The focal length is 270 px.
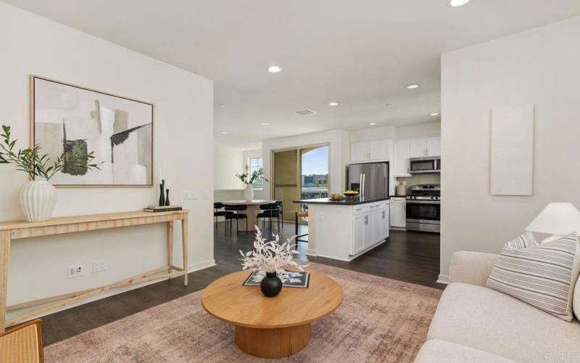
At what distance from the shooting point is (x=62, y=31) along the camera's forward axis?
2.62 metres

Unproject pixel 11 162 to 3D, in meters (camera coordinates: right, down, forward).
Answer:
(-2.32, -0.15, 2.27)

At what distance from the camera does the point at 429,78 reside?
3.98 m

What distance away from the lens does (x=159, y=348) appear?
6.34 feet

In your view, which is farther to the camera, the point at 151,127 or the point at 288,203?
the point at 288,203

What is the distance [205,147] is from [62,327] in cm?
247

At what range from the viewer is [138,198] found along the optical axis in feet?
10.4

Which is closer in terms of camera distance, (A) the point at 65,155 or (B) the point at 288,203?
(A) the point at 65,155

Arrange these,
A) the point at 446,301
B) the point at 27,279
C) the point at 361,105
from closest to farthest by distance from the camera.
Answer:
the point at 446,301 → the point at 27,279 → the point at 361,105

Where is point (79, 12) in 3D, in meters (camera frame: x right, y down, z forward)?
(-1.88, -1.50, 2.44)

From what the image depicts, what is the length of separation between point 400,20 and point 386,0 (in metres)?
0.37

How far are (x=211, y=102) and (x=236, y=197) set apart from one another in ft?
20.4

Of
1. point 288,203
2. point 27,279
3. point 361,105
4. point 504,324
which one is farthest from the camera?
point 288,203

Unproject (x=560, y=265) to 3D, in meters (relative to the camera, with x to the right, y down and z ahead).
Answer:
(1.56, 0.48, 1.57)

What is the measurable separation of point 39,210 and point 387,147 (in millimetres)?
6864

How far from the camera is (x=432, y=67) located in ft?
11.8

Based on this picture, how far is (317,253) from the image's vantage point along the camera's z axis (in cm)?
453

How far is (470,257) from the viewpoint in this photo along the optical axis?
2070 mm

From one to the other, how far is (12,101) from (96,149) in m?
0.71

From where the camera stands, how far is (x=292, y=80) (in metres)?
4.05

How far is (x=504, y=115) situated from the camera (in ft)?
9.37

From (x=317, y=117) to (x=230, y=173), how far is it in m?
5.90
